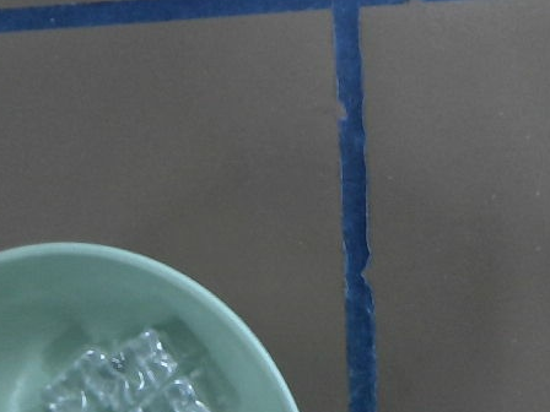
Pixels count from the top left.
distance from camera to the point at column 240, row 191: 21 cm.
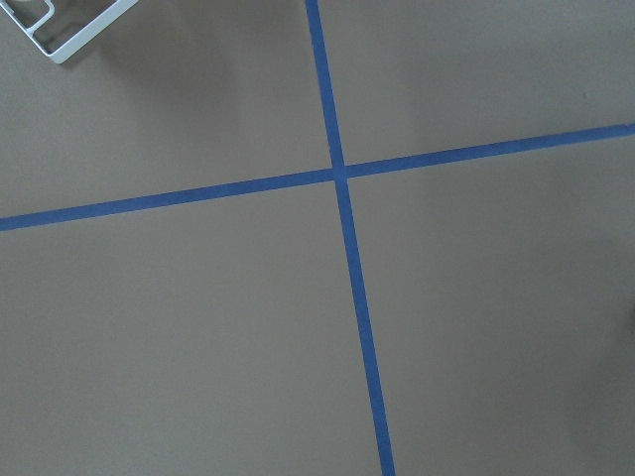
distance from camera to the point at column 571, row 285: 36 cm.
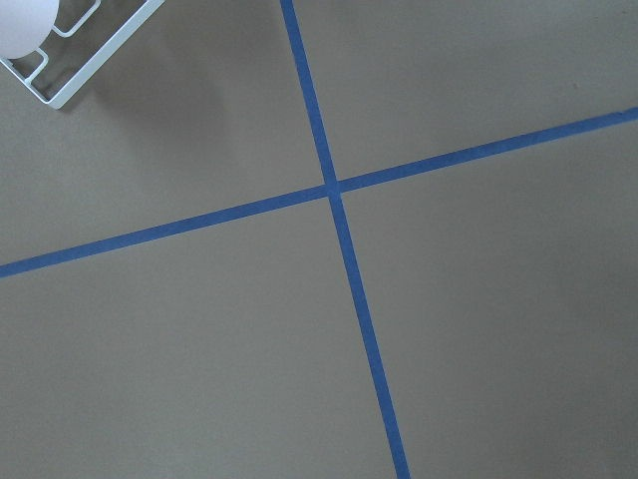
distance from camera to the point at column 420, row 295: 37 cm.
